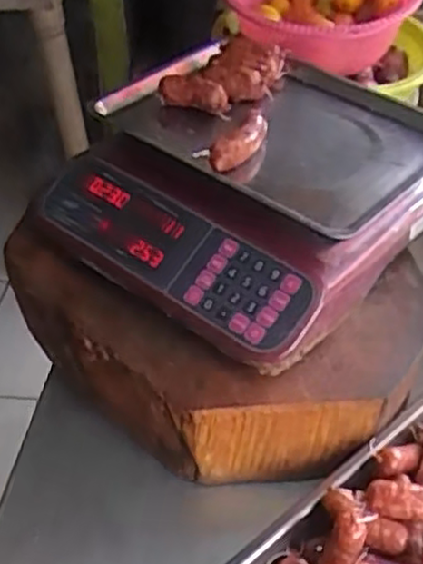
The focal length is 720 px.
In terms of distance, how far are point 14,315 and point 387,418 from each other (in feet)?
3.72

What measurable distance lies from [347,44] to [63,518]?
0.60 meters

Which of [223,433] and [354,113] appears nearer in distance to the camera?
[223,433]

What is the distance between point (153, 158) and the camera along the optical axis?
716 millimetres

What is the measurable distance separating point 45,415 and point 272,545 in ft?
0.90

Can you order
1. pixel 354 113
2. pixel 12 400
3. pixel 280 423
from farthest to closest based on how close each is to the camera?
pixel 12 400
pixel 354 113
pixel 280 423

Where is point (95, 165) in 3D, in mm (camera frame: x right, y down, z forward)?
(-118, -114, 756)

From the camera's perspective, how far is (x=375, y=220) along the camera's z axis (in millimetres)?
641

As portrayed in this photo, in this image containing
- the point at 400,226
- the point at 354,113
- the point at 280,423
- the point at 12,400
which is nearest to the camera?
the point at 280,423

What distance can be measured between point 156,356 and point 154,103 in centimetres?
27.5

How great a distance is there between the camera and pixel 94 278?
729 millimetres

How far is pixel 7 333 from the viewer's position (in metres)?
1.61

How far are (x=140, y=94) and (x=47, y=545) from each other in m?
0.47

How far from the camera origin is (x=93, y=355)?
0.68 m

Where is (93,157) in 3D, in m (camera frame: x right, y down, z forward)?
(-0.119, -0.122, 0.755)

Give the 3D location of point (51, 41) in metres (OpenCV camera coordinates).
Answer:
(-0.325, -0.478, 1.548)

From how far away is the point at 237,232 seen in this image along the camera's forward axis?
66.8 cm

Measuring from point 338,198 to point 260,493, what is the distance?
281 mm

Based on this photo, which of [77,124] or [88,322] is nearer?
[88,322]

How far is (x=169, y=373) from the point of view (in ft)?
2.11

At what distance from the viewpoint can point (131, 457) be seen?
0.69 metres

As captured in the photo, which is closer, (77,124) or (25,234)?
(25,234)

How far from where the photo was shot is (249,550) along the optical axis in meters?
0.56
